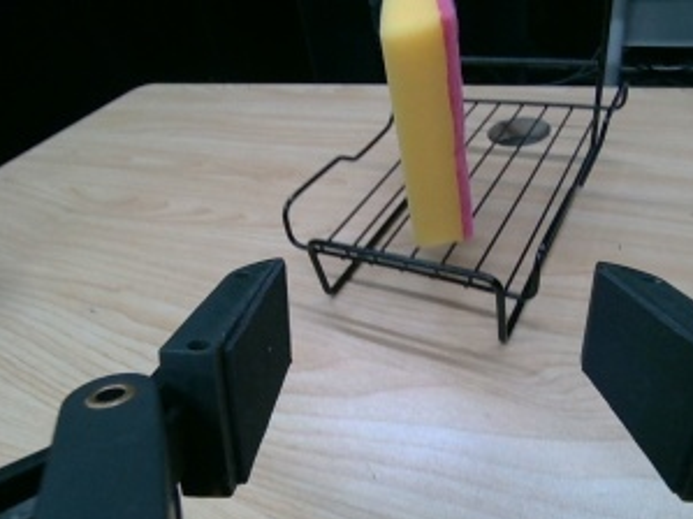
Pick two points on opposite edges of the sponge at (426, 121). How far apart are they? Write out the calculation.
Actual span ≈ 2.8 cm
Endpoints: (397, 124), (461, 119)
Span in the image = sqrt((461 - 397)^2 + (124 - 119)^2) = 64 px
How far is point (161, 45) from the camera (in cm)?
123.2
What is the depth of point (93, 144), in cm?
56.6
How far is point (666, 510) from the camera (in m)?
0.182
